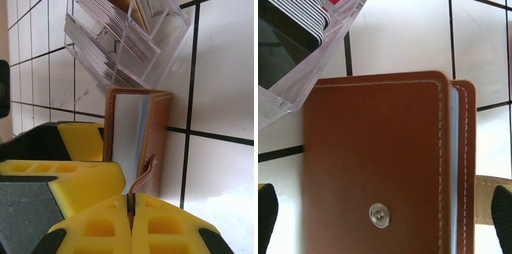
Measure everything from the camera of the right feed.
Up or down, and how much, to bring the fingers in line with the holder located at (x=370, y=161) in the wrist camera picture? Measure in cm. 1.0 cm up
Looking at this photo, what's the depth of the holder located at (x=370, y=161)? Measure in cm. Around 9.6 cm
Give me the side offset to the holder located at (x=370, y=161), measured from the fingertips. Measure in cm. 0.5 cm to the left
